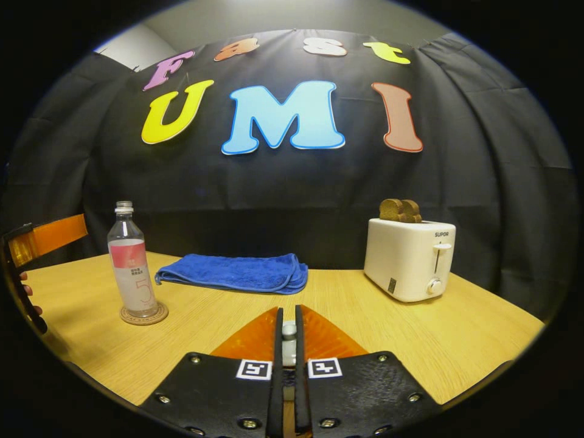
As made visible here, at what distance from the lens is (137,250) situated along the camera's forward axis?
0.651ft

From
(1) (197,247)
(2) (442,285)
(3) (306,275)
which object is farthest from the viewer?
(1) (197,247)

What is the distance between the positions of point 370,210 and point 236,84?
63.1cm

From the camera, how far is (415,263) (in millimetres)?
270

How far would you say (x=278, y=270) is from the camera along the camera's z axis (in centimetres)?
43.4

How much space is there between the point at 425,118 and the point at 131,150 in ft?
3.504

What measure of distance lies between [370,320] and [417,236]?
6.67 inches

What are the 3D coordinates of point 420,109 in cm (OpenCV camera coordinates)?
(46.0, -44.5, 47.3)

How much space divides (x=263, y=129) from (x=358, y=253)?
18.69 inches

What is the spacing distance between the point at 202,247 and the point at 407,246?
0.535 m

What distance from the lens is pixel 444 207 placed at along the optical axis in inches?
19.44

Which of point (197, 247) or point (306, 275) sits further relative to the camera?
point (197, 247)

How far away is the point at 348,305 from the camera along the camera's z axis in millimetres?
305

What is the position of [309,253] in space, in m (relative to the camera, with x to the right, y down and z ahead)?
(0.049, 0.105, 0.516)

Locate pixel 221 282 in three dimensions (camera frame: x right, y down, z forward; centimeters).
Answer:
(-14.8, 15.2, 37.1)

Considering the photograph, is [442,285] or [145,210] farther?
[145,210]

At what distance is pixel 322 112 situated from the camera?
481 mm

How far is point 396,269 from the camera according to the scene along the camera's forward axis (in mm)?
302

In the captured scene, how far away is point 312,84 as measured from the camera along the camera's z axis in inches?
18.79

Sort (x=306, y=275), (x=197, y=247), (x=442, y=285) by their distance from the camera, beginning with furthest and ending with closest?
1. (x=197, y=247)
2. (x=306, y=275)
3. (x=442, y=285)

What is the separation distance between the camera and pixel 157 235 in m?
0.549

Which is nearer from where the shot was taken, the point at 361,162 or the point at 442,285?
the point at 442,285

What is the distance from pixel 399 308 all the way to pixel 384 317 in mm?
45
